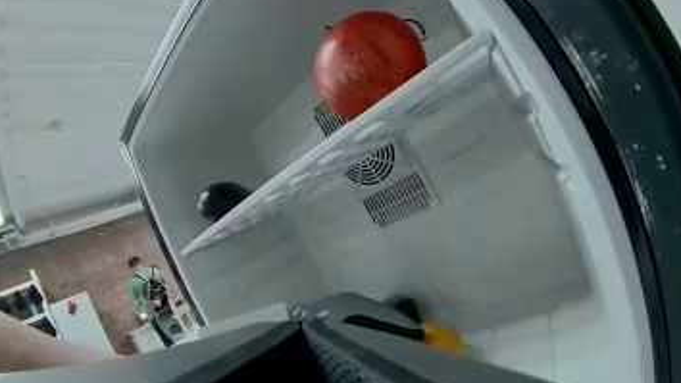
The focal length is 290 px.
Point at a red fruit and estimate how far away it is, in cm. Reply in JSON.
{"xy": [372, 52], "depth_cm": 16.4}
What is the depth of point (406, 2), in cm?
29.9
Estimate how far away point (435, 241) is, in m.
0.337
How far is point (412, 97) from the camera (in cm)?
15.1
